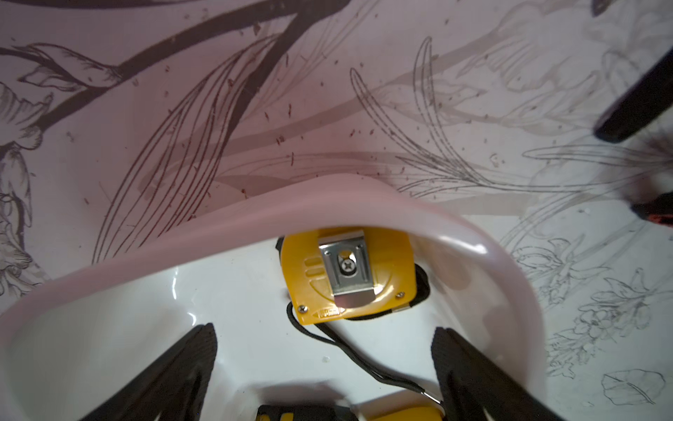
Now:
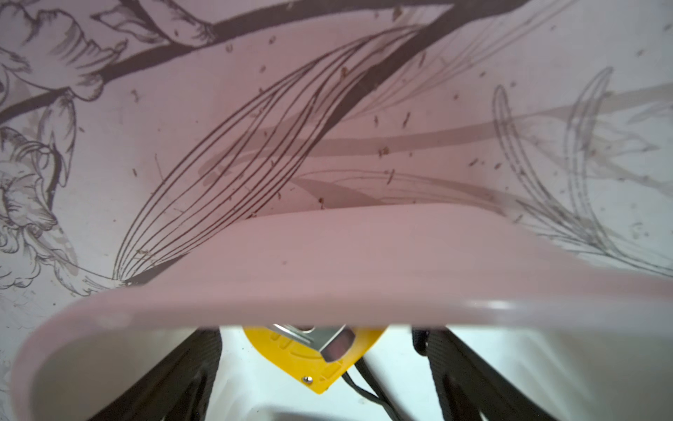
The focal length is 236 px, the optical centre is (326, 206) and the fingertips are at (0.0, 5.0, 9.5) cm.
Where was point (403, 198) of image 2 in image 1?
[308, 174]
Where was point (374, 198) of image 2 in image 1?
[285, 179]
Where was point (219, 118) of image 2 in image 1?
[143, 141]
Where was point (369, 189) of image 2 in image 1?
[278, 173]
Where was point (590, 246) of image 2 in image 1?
[465, 181]
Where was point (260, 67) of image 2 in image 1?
[163, 93]
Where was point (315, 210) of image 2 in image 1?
[241, 200]
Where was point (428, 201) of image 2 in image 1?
[328, 172]
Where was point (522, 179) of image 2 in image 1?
[393, 138]
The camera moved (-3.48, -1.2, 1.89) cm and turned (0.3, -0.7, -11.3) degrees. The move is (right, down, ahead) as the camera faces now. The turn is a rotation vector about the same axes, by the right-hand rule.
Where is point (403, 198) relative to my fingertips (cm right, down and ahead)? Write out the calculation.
In image 1: (308, 174)
Lens distortion: small
With the camera's turn undone = (308, 174) rotated by (-0.3, 0.7, 11.3) degrees = (317, 173)
Shift in x = 317 - 403 = -86 px
Pixels from centre = 317 - 326 = -9 px
Depth = (focal length · move right - pixels from centre · move ahead) / shift = (236 · (-3.48) - (-9) · 1.89) / (-86) = (-821.28 - (-17.01)) / (-86) = -804.27 / (-86) = 9.4 cm
Right of the camera = (x - centre x) · depth / focal length = (403 - 326) · 9.4 / 236 = 3.1 cm
Down from the camera = (y - centre y) · depth / focal length = (198 - 206) · 9.4 / 236 = -0.3 cm
Offset = (right, down, depth) - fingertips = (3.1, -0.3, 9.4) - (0.0, 5.0, 9.5) = (3.1, -5.3, -0.1) cm
Between the fingers? no
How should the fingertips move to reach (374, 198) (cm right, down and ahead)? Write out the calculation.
In image 1: (285, 179)
Lens distortion: small
With the camera's turn undone = (285, 179) rotated by (-0.3, 0.7, 11.3) degrees = (294, 173)
Shift in x = 294 - 374 = -80 px
Pixels from centre = 294 - 326 = -32 px
Depth = (focal length · move right - pixels from centre · move ahead) / shift = (236 · (-3.48) - (-32) · 1.89) / (-80) = (-821.28 - (-60.48)) / (-80) = -760.8 / (-80) = 9.5 cm
Right of the camera = (x - centre x) · depth / focal length = (374 - 326) · 9.5 / 236 = 1.9 cm
Down from the camera = (y - centre y) · depth / focal length = (198 - 206) · 9.5 / 236 = -0.3 cm
Offset = (right, down, depth) - fingertips = (1.9, -0.3, 9.5) - (0.0, 5.0, 9.5) = (1.9, -5.3, 0.0) cm
Between the fingers? no
